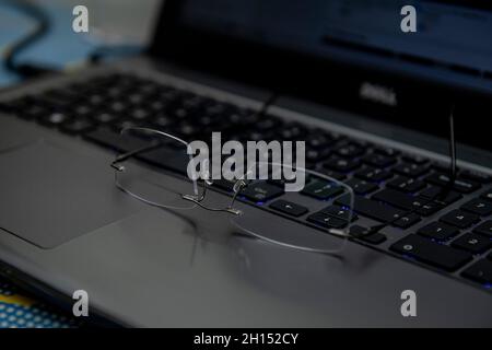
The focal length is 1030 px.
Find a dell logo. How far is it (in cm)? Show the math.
Position in the image: (378, 94)
Endpoints: (361, 88), (397, 101)
Span in the image = √((397 - 361)² + (101 - 88)²) = 38 px
Physical span ≈ 2.3 cm
Depth = focal length · physical span / span in the image = 1030 · 2.3 / 38 = 62.3 cm
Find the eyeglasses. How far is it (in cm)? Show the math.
Position in the image: (238, 188)
Endpoints: (114, 160), (352, 223)
Span in the image = √((352 - 114)² + (223 - 160)²) = 246 px
Physical span ≈ 12.2 cm
Depth = focal length · physical span / span in the image = 1030 · 12.2 / 246 = 51.1 cm
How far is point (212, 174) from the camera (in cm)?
52.7
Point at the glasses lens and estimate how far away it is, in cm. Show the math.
Position in the image: (302, 207)
Endpoints: (239, 196), (352, 220)
Span in the image = √((352 - 239)² + (220 - 196)²) = 116 px
Physical span ≈ 5.5 cm
Depth = focal length · physical span / span in the image = 1030 · 5.5 / 116 = 48.8 cm
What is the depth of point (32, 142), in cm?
56.8
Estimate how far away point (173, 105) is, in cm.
62.7
